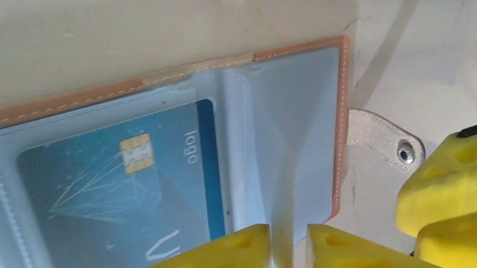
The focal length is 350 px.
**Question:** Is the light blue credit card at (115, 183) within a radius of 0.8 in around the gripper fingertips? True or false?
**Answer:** False

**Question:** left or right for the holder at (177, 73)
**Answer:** From what I can see, left.

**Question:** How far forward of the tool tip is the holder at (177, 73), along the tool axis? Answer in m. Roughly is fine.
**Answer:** 0.04 m along the approach axis.

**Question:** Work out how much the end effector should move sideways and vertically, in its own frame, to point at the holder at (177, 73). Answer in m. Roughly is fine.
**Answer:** It's 0.04 m left and 0.03 m up in the gripper's frame.

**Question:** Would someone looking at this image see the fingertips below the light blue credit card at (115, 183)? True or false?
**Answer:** True.

